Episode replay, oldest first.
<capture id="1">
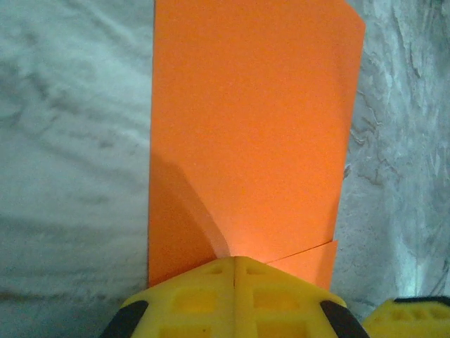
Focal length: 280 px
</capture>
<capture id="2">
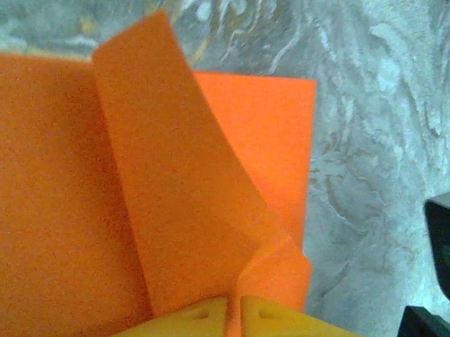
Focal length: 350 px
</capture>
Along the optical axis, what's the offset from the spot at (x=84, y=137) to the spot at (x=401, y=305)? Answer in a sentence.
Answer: The gap is 0.161 metres.
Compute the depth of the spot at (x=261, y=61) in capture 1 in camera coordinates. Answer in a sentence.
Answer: Its depth is about 0.088 metres.
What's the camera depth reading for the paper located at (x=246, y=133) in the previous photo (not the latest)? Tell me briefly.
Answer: 0.088 metres or so.
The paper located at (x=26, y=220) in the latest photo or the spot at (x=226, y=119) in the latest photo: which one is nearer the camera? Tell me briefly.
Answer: the paper located at (x=26, y=220) in the latest photo
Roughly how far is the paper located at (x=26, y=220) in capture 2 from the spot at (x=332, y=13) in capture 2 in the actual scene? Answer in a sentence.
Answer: That's roughly 0.109 metres.
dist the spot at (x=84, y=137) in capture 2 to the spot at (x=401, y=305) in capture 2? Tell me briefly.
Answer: About 0.234 metres.
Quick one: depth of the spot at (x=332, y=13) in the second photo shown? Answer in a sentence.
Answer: I'd say 0.118 metres.
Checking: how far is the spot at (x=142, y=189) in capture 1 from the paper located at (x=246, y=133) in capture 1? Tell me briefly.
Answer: ~0.037 metres
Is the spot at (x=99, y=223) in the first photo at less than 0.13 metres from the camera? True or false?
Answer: True.
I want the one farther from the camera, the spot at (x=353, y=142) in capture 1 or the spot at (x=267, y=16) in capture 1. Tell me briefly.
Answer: The spot at (x=353, y=142) in capture 1, I'd say.
